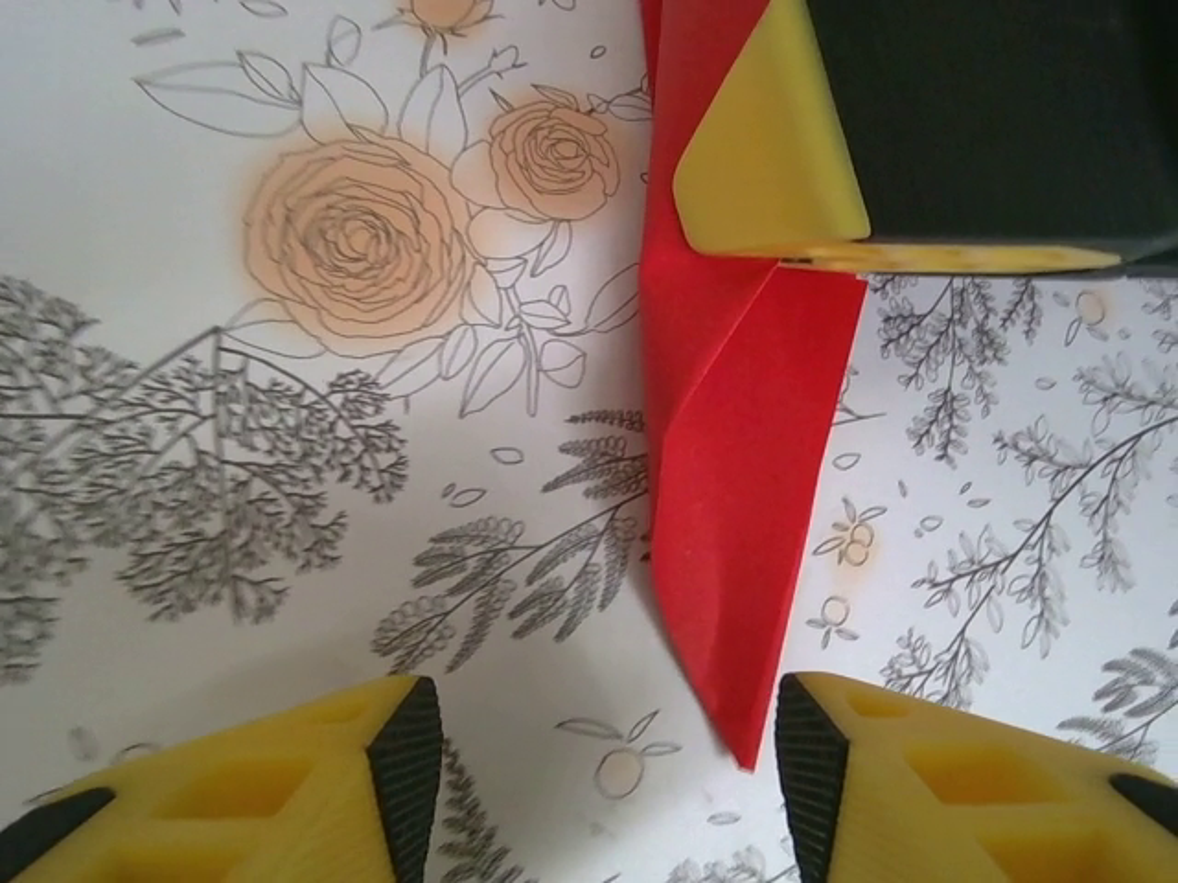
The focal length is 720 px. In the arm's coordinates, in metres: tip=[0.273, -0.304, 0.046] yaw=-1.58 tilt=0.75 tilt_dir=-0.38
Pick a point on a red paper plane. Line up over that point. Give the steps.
Red paper plane: pixel (737, 460)
Where the gripper would land: (551, 684)
Offset right in the image ≈ 0.036 m
Offset up in the image ≈ 0.040 m
Image right, in the arm's axes = (cos(yaw), sin(yaw)) = (cos(-1.58), sin(-1.58)) = (-0.009, -1.000)
Image up, in the arm's axes = (-sin(yaw), cos(yaw)) = (1.000, -0.009)
Move = offset right * image right + offset up * image up = 0.036 * (-0.009, -1.000) + 0.040 * (1.000, -0.009) = (0.040, -0.036) m
Target = tip + move = (0.273, -0.304) + (0.040, -0.036) = (0.313, -0.340) m
Length of the move = sqrt(0.040^2 + (-0.036)^2) = 0.054 m
Lined up before moving (within 0.02 m)? 0.054 >= 0.02, so no
